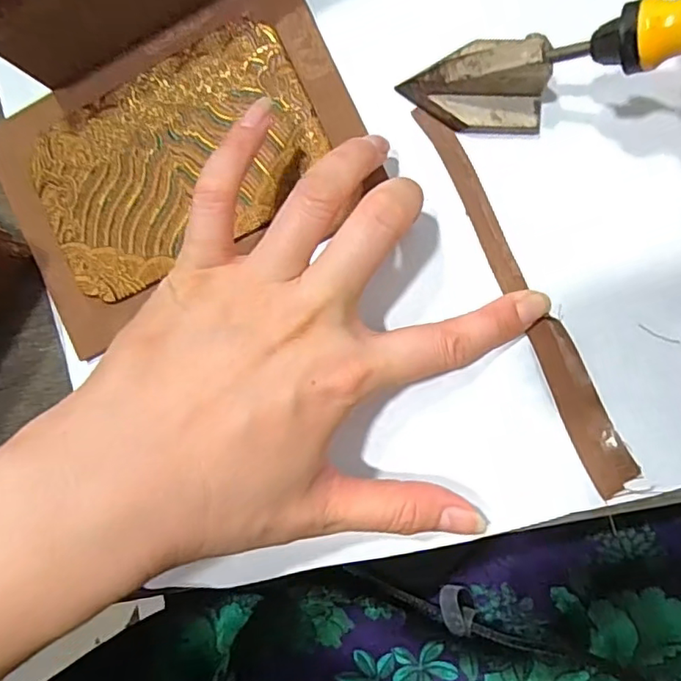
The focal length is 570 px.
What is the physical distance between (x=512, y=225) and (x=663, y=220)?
0.184ft

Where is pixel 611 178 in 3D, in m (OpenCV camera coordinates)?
(0.107, -0.064, 0.227)

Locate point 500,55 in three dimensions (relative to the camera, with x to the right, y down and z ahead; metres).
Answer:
(0.057, -0.103, 0.206)

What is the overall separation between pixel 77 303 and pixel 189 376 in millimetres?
107

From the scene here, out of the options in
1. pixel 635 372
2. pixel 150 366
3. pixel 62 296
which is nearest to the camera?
pixel 150 366

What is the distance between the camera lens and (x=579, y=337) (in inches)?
8.93

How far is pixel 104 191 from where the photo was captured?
0.251 m

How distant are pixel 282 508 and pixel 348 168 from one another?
114 mm

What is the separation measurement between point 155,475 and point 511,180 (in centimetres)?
17.4

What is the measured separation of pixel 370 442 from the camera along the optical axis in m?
0.240

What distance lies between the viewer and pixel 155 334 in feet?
0.616

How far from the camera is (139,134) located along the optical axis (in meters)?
0.249

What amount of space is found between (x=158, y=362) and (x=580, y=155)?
180 mm

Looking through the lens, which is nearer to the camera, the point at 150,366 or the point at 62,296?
the point at 150,366

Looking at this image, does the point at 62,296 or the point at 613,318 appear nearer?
the point at 613,318

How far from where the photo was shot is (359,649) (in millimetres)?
310

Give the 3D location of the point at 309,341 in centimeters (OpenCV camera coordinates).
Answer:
(-1.0, 0.0, 18.9)

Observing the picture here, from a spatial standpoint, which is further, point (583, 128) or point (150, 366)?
point (583, 128)

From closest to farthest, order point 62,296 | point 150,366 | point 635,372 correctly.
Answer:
1. point 150,366
2. point 635,372
3. point 62,296

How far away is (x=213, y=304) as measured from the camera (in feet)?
0.622

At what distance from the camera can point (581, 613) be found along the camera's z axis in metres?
0.268

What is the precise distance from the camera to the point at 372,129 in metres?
0.240

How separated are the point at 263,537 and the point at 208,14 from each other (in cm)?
21.5
